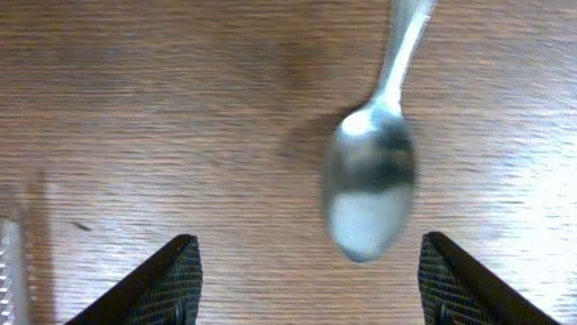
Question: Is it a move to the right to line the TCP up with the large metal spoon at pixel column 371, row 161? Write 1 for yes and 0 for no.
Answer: 1

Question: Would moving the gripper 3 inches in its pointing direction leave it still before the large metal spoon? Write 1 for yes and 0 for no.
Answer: 0

